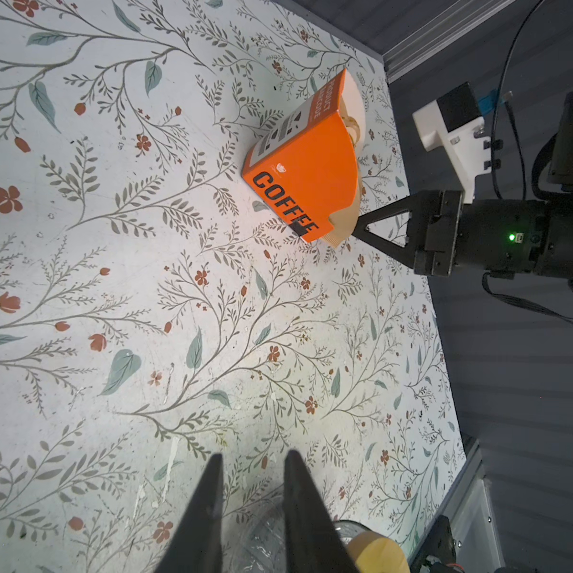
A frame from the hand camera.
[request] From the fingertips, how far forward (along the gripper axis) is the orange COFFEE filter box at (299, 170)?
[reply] 9.8 in
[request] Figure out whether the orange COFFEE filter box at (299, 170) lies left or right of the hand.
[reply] right
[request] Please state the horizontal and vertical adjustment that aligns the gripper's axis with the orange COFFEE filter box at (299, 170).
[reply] right by 1.8 in, up by 1.7 in
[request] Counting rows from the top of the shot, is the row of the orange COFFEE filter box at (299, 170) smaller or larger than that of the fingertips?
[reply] smaller
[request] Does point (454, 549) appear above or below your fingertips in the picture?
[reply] below
